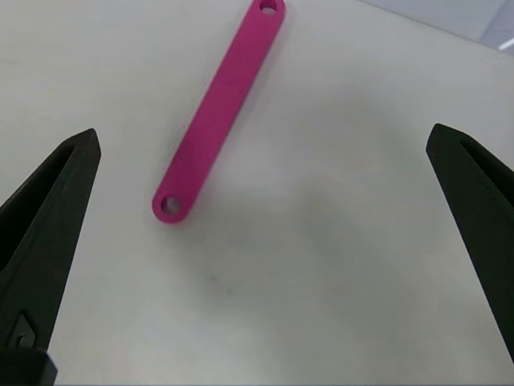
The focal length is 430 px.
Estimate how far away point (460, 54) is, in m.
0.22
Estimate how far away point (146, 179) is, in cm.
20.9
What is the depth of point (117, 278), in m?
0.20
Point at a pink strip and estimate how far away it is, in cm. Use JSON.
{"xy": [199, 148], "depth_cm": 20.8}
